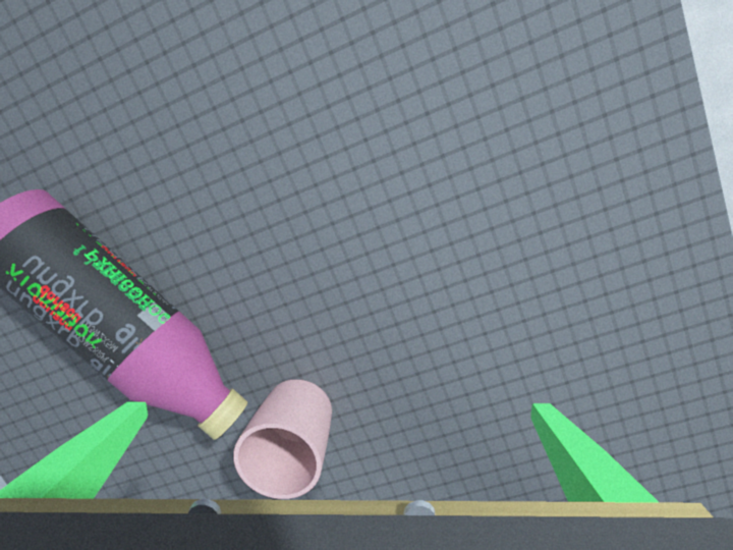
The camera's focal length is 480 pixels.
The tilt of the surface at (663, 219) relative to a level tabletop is 0 degrees.
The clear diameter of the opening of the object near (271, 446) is 4.7 centimeters.
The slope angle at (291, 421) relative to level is 89 degrees.
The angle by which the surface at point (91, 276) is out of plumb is 34 degrees.
